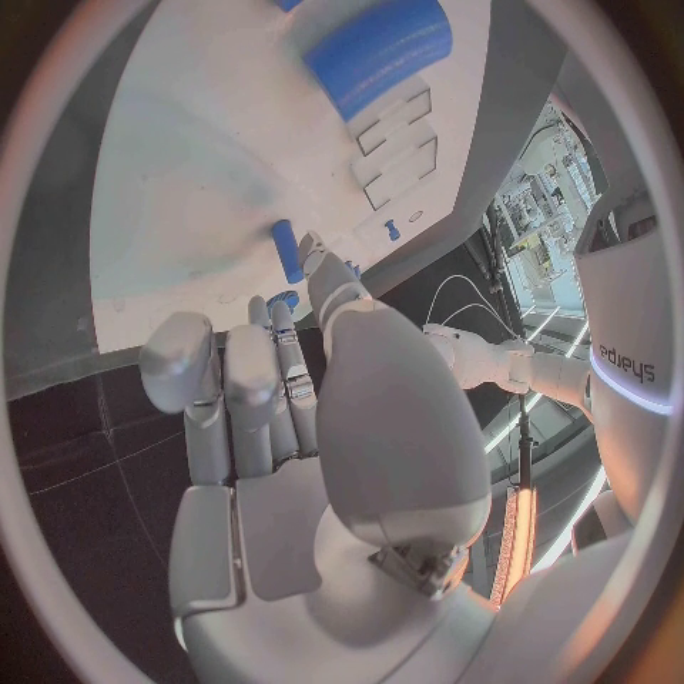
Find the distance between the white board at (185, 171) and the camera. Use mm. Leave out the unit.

67

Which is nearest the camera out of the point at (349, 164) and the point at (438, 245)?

point at (349, 164)

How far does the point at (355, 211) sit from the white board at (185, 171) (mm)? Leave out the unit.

153

